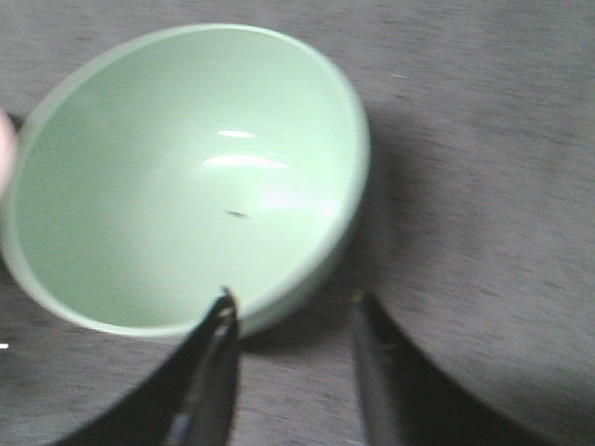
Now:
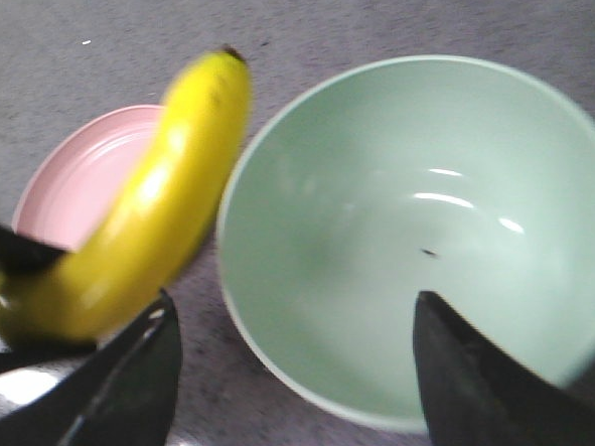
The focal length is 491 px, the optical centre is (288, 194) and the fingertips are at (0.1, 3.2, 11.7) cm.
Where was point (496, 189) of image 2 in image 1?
[286, 146]
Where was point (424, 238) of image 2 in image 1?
[231, 200]
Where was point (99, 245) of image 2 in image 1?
out of view
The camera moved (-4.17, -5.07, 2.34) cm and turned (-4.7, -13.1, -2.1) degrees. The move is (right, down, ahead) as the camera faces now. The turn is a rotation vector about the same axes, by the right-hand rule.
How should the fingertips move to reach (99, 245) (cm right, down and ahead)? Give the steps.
Match in image 1: out of view, so can't triangulate
Depth: about 21.3 cm
Right of the camera = (x - centre x) * depth / focal length = (99 - 288) * 21.3 / 491 = -8.2 cm
Down from the camera = (y - centre y) * depth / focal length = (245 - 194) * 21.3 / 491 = 2.2 cm
Offset = (right, down, depth) - fingertips = (-8.2, 2.2, 21.3) - (0.1, 3.2, 11.7) = (-8.3, -1.0, 9.6) cm
Between the fingers? no
